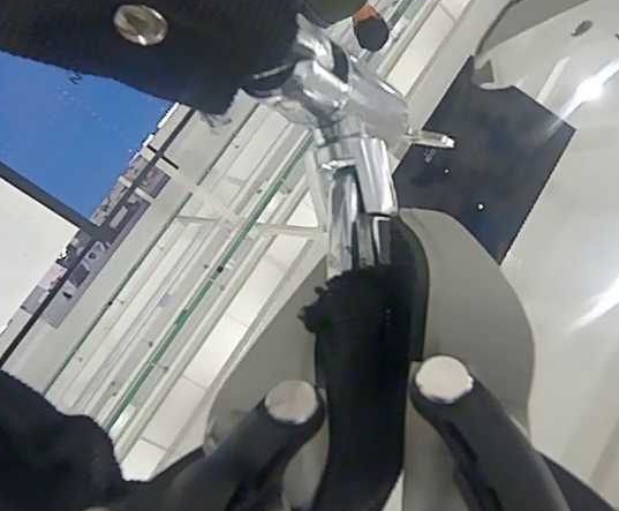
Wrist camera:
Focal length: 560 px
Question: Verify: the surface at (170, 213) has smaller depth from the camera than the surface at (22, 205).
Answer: No

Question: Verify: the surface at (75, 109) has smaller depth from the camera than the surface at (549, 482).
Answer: No

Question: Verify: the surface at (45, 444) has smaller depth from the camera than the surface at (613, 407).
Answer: Yes

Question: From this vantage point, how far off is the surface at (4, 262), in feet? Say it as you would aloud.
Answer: Eight feet

